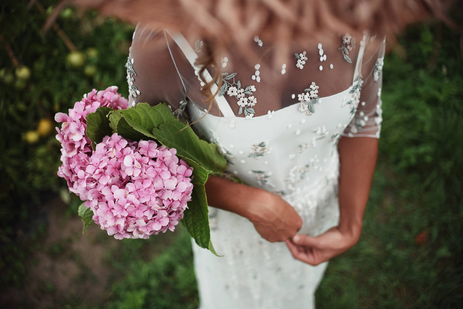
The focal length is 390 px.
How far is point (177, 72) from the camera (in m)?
0.532
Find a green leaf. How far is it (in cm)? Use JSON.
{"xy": [190, 145], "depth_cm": 57.5}
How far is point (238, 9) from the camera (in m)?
0.343
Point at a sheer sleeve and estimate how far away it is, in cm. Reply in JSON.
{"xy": [369, 93], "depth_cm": 69.4}
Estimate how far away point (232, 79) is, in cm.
53.4
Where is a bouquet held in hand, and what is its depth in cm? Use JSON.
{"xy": [135, 166], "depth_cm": 50.1}
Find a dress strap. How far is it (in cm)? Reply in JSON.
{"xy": [206, 74], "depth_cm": 52.0}
